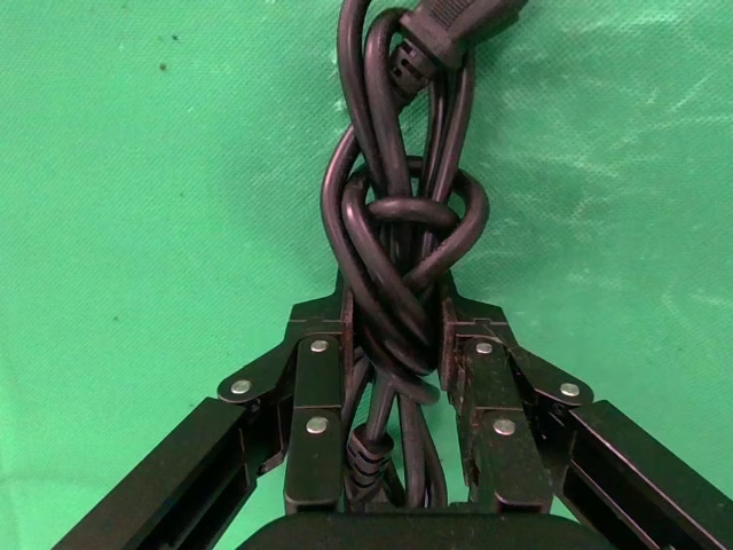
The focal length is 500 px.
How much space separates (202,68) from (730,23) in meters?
0.16

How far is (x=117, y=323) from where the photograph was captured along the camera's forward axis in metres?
0.21

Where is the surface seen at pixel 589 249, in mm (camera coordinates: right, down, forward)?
(75, -9, 167)

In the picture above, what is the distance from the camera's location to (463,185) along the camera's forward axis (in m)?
0.14

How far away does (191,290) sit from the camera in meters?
0.20

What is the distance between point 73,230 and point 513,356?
171 millimetres

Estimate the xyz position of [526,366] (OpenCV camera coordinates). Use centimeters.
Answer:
(3.8, 2.2, 11.9)

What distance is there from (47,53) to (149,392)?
13.6cm

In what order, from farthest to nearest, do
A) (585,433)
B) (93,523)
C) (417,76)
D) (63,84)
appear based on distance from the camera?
(63,84) > (417,76) > (585,433) > (93,523)

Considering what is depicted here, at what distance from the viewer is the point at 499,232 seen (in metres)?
0.17

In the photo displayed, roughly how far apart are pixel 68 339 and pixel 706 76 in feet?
0.83

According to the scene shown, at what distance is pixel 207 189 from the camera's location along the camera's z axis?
0.591ft

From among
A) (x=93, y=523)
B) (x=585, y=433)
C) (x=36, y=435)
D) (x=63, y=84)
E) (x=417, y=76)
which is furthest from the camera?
(x=36, y=435)

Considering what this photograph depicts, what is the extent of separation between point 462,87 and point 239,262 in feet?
0.33

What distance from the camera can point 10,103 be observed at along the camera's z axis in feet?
0.59

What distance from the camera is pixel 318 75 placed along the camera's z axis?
0.528 feet

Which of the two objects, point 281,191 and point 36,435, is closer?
point 281,191

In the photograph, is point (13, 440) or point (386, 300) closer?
point (386, 300)

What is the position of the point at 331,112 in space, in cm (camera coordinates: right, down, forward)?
(-1.2, -5.3, 16.5)

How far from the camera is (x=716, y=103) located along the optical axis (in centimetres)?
14.7

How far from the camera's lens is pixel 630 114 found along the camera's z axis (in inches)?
5.97

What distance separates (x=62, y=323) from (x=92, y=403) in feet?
0.13

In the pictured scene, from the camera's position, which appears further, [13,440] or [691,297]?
[13,440]
